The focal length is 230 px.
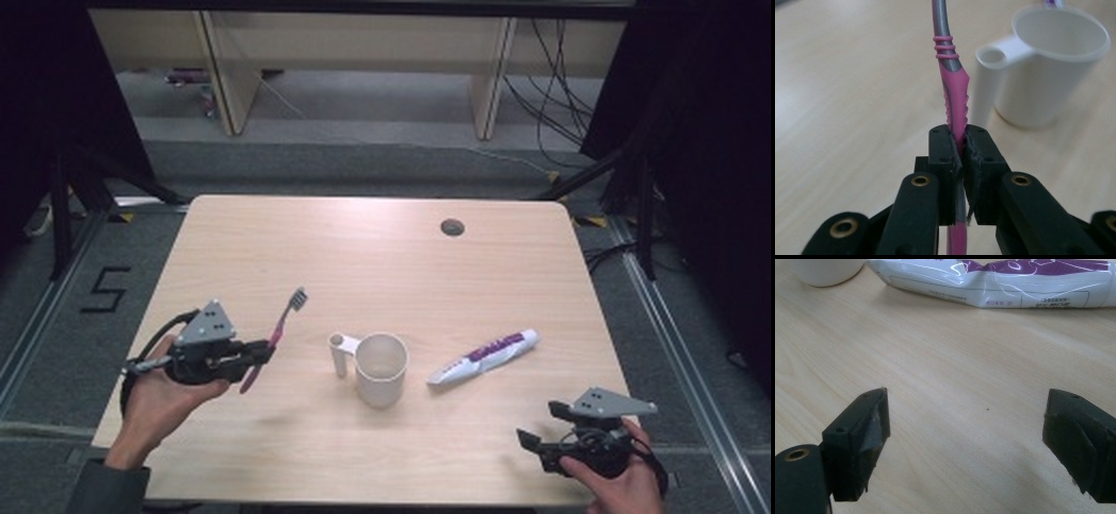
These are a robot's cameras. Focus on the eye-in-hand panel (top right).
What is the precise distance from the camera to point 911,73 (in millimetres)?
301

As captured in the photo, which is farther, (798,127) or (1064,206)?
(798,127)

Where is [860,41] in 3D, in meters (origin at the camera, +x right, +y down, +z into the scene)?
(-0.126, -0.128, 0.339)

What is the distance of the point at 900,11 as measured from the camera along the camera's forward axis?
1.265ft

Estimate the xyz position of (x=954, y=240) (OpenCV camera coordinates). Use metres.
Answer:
(0.004, 0.051, 0.104)

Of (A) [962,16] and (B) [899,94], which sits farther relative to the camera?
(A) [962,16]

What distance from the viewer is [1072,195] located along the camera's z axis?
214mm

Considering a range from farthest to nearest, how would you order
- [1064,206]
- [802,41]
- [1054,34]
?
[802,41] → [1054,34] → [1064,206]

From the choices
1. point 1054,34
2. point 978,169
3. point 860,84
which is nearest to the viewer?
point 978,169

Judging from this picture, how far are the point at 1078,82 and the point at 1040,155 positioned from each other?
0.257 ft

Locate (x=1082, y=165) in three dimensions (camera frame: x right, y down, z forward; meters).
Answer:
(0.135, 0.037, 0.231)

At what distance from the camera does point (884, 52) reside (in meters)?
0.325

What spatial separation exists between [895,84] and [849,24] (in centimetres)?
16.5

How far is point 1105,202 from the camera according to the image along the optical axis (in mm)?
211

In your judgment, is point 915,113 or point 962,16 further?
point 962,16

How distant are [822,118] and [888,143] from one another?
87 millimetres

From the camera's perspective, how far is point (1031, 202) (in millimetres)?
61

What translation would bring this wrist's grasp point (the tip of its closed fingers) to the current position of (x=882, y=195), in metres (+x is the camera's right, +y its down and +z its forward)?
(-0.064, 0.055, 0.097)

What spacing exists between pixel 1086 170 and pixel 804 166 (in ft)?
0.912

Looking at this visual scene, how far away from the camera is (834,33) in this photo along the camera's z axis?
351mm

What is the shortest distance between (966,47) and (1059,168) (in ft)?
0.670

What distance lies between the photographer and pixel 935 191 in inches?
2.60

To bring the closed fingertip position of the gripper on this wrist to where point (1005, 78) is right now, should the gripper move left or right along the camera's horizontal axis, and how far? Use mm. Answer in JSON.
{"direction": "right", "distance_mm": 52}

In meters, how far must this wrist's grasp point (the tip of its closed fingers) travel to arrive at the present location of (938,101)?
0.166

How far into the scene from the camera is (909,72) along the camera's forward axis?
302mm

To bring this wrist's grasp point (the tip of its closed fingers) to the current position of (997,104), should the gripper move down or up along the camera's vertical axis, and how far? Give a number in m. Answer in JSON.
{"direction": "up", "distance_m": 0.034}

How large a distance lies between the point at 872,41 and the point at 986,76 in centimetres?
23.2
